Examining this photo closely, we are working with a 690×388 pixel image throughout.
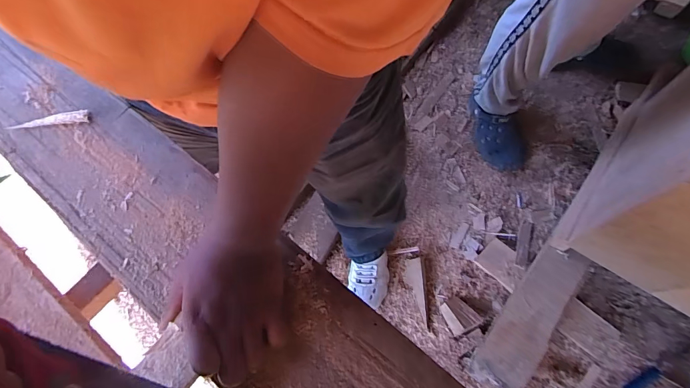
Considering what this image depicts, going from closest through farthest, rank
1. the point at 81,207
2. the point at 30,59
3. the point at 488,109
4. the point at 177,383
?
1. the point at 177,383
2. the point at 81,207
3. the point at 30,59
4. the point at 488,109

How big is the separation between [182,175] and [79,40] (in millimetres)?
248

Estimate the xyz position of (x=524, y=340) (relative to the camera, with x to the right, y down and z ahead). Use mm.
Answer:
(460, 375, 984)

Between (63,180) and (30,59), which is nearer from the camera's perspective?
(63,180)

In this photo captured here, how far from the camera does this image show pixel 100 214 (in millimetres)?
450

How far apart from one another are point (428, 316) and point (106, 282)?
0.86 meters

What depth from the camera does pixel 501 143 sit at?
116.7 centimetres

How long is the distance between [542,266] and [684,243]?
402 mm

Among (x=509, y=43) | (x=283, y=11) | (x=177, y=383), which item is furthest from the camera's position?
(x=509, y=43)

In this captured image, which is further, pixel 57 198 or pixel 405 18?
pixel 57 198

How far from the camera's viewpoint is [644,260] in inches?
33.95

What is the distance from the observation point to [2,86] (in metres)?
0.52

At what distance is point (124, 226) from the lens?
0.44 m

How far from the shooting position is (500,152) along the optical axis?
45.90 inches

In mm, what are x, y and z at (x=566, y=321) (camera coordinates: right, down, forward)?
(629, 362, 1090)

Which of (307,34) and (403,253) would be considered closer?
(307,34)

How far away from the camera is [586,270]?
1.07 meters

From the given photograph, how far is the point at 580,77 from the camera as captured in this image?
126.6 cm

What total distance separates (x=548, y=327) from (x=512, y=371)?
0.15 meters

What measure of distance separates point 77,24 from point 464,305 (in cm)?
107.0

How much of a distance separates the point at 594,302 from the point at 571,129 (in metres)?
0.53

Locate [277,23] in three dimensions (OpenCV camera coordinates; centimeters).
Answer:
(-3.3, -8.4, 19.0)

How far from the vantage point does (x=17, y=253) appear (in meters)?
0.43
